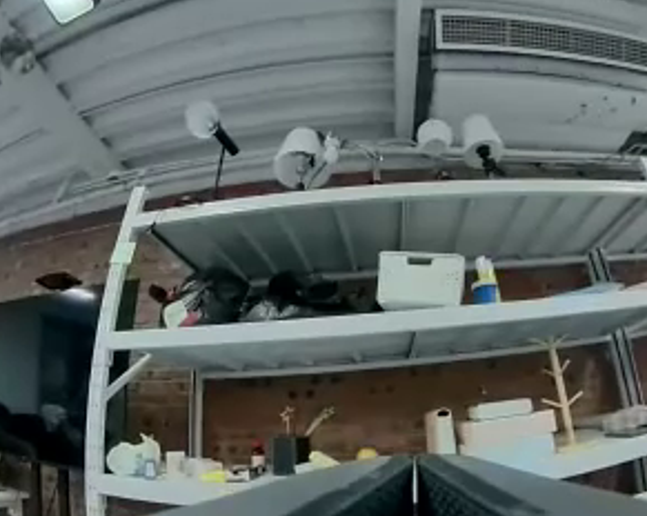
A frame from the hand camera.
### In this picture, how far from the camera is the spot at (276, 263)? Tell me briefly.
Somewhere near 1.48 meters.

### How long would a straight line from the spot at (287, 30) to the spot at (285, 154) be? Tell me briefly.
They're about 0.80 meters apart.

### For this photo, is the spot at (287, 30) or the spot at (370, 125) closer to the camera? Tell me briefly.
It looks like the spot at (287, 30) is nearer.

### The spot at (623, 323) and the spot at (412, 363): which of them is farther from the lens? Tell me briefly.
The spot at (412, 363) is the more distant one.

